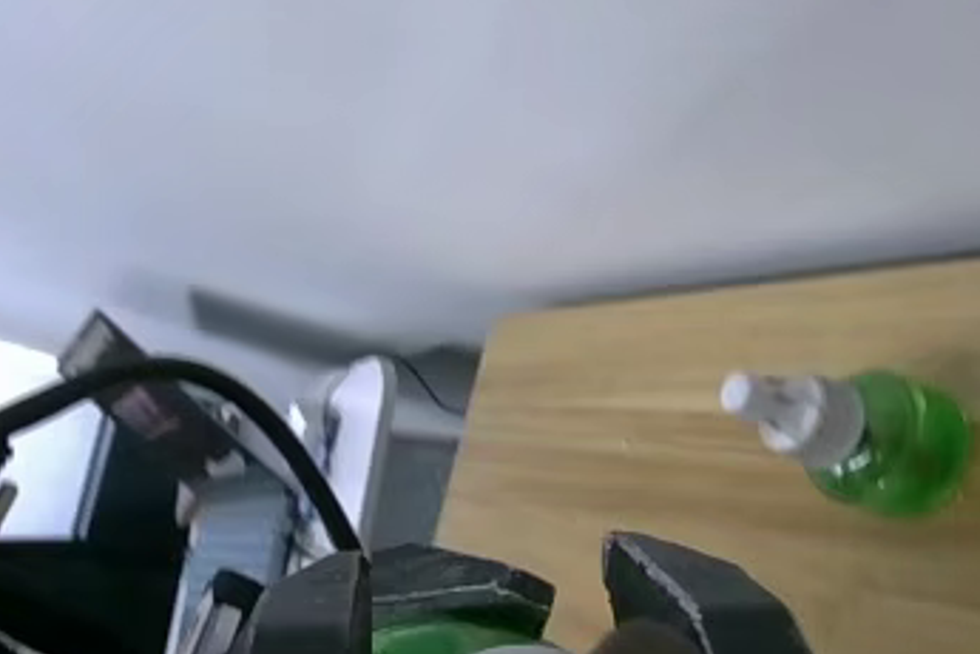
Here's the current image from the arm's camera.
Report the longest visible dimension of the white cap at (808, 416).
3.8 cm
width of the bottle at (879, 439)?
4.1 cm
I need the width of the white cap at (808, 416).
2.5 cm
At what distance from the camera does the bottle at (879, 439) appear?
35.7 cm
